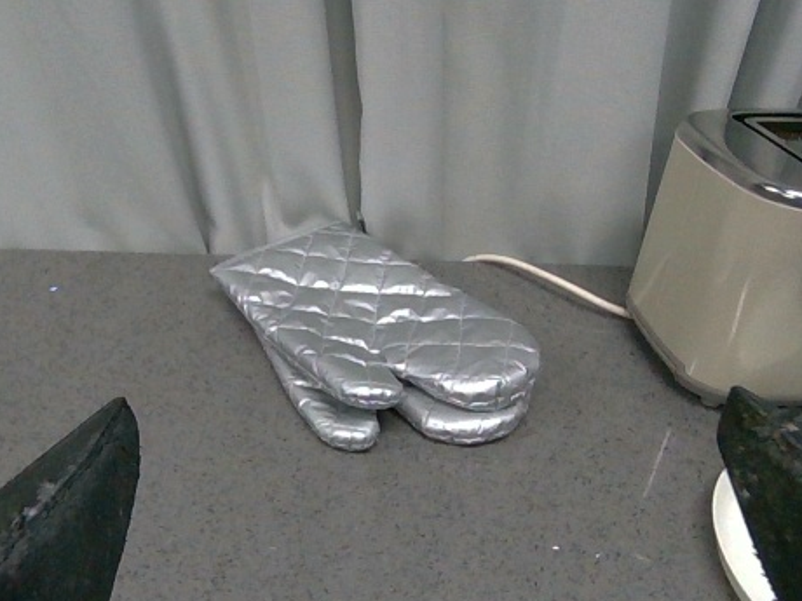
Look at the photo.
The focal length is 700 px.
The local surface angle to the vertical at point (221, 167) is 0°.
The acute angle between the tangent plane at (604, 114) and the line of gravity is 2°.
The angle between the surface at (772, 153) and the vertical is 88°.
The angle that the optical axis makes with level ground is 33°.
